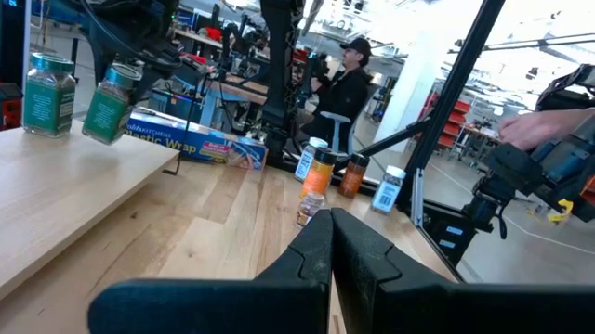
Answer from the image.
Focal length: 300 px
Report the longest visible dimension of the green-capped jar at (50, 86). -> 110 mm
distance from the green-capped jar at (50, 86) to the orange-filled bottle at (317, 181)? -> 448 mm
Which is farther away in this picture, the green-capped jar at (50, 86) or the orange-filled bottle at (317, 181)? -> the orange-filled bottle
